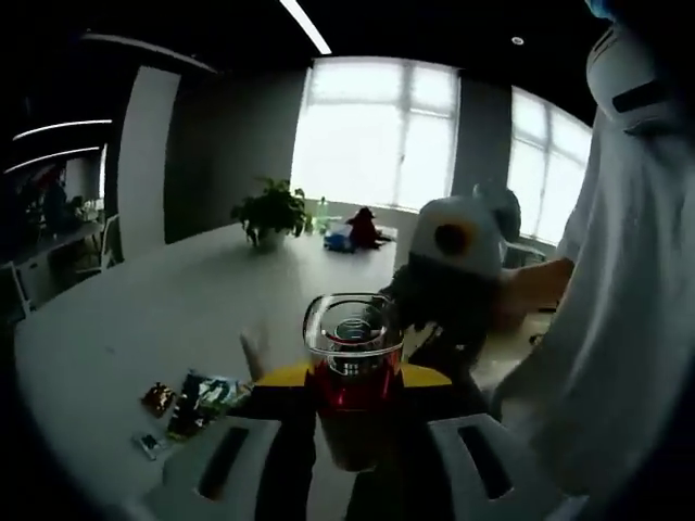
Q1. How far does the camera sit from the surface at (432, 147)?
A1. 2195 mm

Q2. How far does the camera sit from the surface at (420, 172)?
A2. 2314 mm

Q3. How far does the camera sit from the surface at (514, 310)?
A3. 190 mm

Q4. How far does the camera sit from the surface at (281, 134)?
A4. 2355 mm

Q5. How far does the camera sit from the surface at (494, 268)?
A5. 140 mm

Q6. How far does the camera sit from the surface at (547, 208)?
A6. 2060 mm

